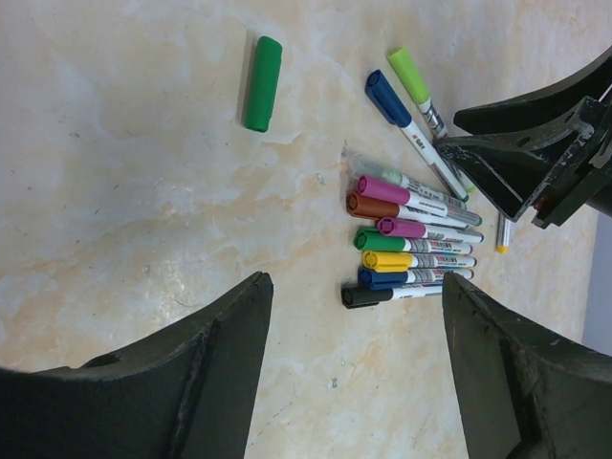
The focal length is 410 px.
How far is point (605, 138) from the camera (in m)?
0.203
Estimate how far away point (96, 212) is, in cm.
15.5
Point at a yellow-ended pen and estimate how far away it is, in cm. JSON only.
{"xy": [386, 262], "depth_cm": 26.7}
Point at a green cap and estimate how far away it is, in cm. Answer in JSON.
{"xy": [401, 61], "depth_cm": 26.0}
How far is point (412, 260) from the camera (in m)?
0.287
